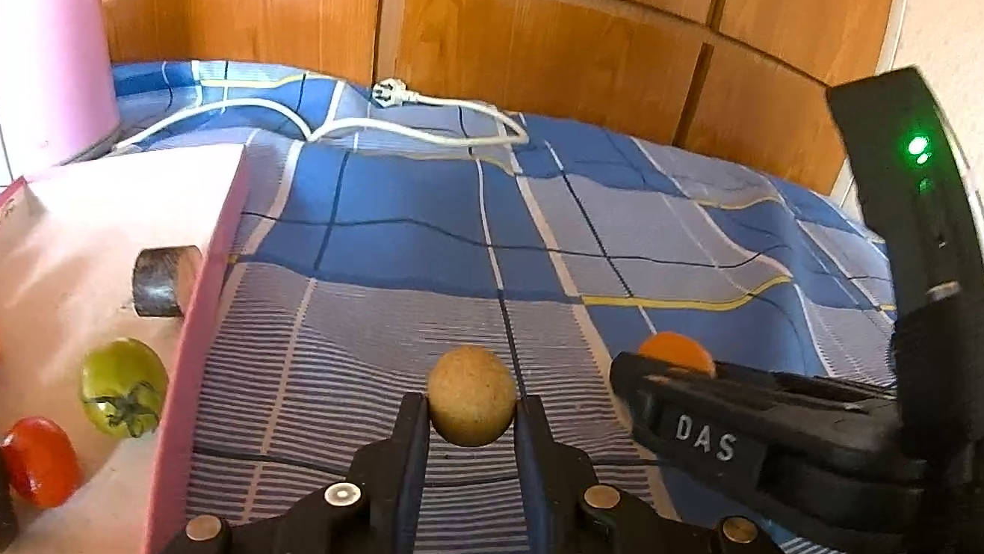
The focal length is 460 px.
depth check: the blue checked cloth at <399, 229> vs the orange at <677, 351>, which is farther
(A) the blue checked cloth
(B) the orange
A
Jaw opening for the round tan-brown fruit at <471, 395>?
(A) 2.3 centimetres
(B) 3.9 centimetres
A
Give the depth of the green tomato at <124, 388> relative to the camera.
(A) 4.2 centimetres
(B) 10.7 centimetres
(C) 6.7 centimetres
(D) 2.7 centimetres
B
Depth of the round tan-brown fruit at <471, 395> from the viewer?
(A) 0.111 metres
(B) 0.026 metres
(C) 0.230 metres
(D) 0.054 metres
A
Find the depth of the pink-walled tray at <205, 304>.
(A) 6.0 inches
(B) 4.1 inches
A
